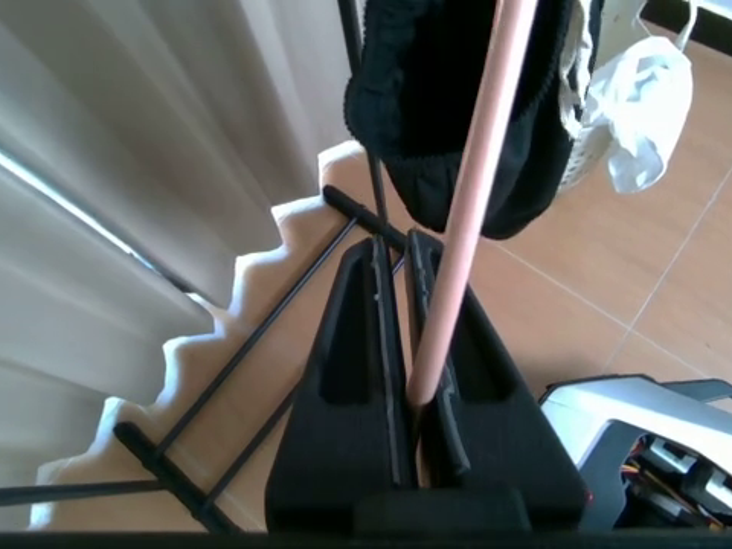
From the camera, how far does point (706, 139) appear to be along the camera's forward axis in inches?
50.63

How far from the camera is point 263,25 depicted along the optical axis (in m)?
0.80

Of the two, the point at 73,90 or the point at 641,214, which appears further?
the point at 641,214

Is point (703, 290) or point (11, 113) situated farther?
point (703, 290)

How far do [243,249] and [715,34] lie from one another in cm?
139.1

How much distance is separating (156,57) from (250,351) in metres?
0.71

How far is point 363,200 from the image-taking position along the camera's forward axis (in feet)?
4.24

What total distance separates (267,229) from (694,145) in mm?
1114

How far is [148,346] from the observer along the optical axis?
1067 millimetres

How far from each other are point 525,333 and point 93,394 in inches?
37.50

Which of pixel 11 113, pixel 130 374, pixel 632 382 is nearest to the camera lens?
pixel 11 113

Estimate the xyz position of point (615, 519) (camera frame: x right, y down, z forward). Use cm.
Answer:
(41.1, 40.4, 81.2)

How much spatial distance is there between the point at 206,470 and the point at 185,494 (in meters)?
0.07

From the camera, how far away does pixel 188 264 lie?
1.00m

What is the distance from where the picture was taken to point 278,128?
99.9cm

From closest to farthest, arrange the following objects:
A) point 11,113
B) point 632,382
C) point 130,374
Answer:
point 11,113
point 632,382
point 130,374

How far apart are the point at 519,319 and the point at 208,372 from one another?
75.4 cm

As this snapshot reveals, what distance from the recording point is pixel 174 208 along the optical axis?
90.0 centimetres

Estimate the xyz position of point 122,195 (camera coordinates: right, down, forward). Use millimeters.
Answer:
(-383, -124, 774)

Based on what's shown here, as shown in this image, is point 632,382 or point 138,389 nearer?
point 632,382

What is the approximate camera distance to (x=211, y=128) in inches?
33.49

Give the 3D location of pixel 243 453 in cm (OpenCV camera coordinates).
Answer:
(-27.3, 40.1, 110.1)

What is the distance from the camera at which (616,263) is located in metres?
1.20
